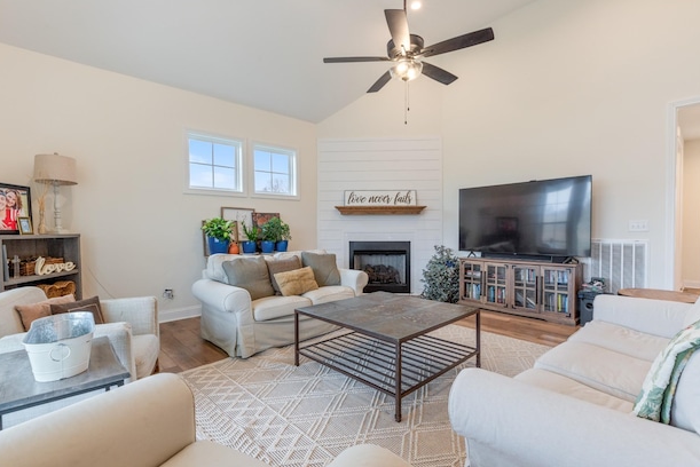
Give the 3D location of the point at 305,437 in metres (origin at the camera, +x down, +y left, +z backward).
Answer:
(1.10, 0.24, -1.74)

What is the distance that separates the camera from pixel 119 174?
3.50 m

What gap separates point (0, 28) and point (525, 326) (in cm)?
573

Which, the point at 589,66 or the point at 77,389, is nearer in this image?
the point at 77,389

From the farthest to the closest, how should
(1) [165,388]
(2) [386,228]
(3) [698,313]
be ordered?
(2) [386,228] → (3) [698,313] → (1) [165,388]

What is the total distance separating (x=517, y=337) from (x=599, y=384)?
2.03 metres

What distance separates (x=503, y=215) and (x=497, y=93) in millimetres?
1790

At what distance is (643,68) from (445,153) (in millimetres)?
2398

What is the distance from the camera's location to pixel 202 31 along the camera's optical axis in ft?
10.6

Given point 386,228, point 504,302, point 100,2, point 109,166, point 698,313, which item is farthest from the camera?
point 386,228

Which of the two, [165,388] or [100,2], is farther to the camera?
[100,2]

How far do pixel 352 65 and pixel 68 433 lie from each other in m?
4.58

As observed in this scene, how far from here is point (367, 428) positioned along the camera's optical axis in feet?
5.99

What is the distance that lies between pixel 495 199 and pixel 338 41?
9.29 ft

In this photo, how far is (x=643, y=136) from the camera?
353 cm

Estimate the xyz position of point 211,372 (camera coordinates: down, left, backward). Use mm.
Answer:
(1074, 1071, -2491)

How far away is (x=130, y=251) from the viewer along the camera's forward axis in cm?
358

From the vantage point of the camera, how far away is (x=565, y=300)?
3.79 meters

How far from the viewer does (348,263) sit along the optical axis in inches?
207

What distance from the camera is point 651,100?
348 centimetres

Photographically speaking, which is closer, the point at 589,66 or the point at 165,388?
the point at 165,388

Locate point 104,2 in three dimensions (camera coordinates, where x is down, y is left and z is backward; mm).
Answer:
(-1921, 2041, -2693)

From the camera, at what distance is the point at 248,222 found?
4.50m
